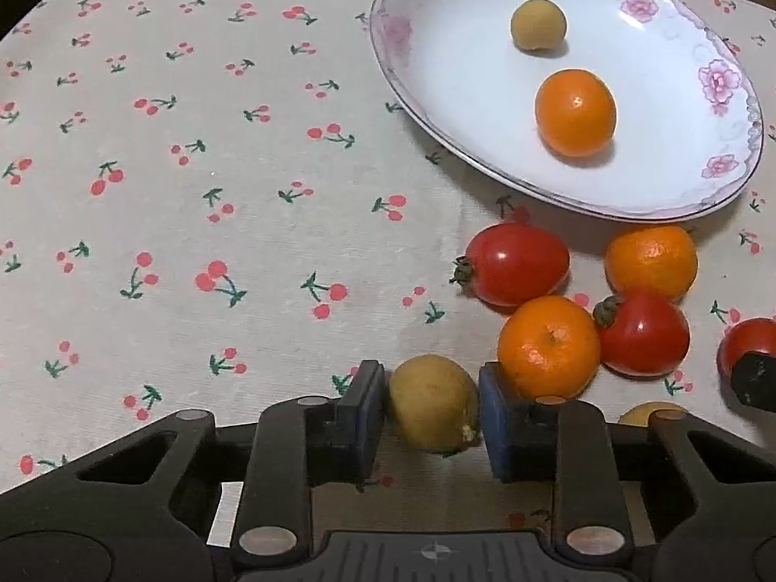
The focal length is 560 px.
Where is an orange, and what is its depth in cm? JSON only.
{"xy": [549, 348], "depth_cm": 16.6}
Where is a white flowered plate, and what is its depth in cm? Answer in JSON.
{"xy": [686, 147], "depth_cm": 23.9}
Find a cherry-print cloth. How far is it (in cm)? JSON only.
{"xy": [183, 194], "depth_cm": 19.6}
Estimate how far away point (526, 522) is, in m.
0.159
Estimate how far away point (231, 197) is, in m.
0.199
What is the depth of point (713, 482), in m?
0.069
